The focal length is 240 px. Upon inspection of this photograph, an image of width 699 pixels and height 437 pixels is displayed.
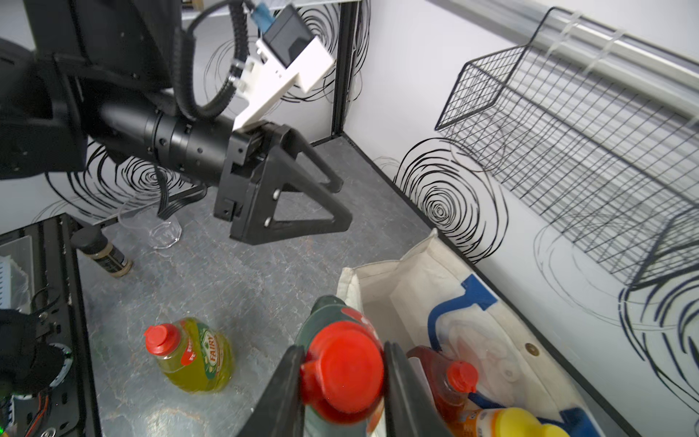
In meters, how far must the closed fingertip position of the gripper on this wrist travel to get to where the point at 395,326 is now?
0.431

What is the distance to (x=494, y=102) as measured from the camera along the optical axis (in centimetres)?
40.7

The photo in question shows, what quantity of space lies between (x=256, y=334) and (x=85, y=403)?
256mm

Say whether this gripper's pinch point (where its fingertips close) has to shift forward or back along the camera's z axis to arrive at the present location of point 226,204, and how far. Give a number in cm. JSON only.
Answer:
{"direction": "forward", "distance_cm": 8.5}

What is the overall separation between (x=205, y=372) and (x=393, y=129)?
641 mm

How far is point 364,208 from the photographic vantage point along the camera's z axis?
0.648 m

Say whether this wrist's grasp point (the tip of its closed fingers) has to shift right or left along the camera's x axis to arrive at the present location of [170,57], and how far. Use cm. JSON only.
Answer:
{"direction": "left", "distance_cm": 11.5}

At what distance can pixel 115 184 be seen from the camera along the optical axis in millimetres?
563

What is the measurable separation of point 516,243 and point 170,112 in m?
0.611

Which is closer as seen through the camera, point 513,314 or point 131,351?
point 513,314

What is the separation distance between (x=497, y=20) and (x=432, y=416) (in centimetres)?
48.6

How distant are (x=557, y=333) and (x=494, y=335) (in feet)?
1.093

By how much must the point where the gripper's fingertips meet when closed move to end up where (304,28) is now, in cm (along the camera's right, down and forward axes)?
(-2.7, -17.5, 7.8)

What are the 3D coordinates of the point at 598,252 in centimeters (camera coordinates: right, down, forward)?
(42.9, 5.5, 40.8)

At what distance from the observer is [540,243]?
0.478 meters

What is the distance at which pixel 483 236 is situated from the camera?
57.2 centimetres

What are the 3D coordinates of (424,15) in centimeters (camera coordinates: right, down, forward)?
(16.6, -38.0, 49.2)

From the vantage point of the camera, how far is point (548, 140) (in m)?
0.392

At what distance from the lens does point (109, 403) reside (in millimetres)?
379

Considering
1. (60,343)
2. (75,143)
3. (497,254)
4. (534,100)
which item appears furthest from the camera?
(497,254)

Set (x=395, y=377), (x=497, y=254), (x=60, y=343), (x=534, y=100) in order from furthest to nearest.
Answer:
1. (x=497, y=254)
2. (x=60, y=343)
3. (x=534, y=100)
4. (x=395, y=377)

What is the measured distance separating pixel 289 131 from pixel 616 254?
0.530m

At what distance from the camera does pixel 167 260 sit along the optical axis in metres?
0.512

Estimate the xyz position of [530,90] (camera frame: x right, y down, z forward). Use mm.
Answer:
(285, -179, 369)

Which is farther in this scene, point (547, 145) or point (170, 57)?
point (547, 145)

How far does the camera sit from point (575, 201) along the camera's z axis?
0.408 m

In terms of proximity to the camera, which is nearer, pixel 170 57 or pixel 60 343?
pixel 170 57
